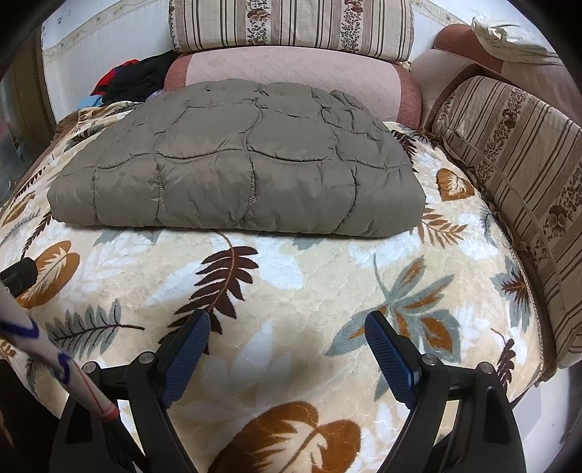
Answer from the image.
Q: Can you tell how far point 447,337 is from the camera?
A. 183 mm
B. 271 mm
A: A
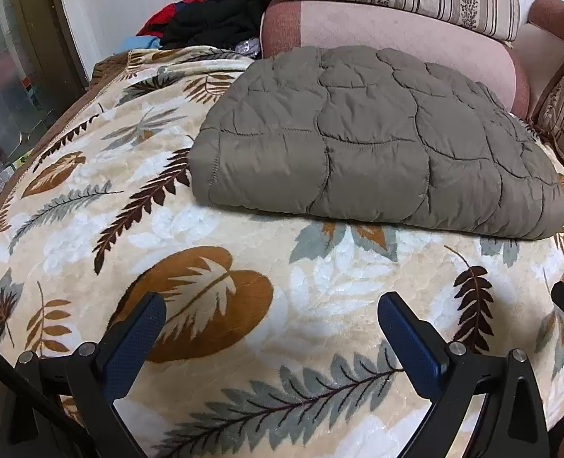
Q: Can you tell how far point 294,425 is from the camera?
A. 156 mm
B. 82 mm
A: A
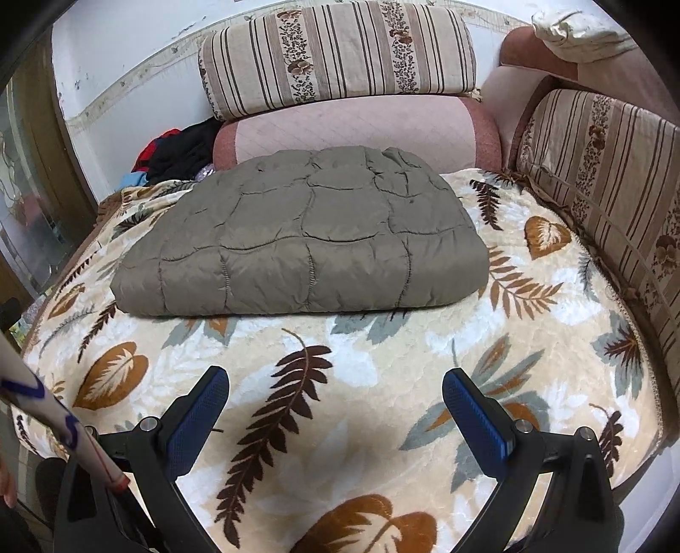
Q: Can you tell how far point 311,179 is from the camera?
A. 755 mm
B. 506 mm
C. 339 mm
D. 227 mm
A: C
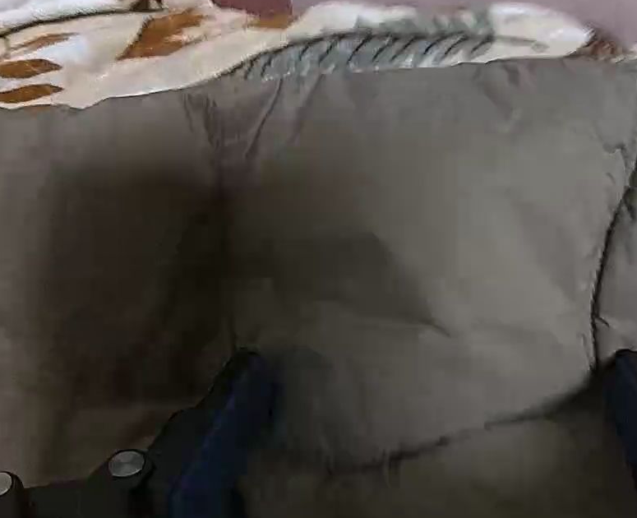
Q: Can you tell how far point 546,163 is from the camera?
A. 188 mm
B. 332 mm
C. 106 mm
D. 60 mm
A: C
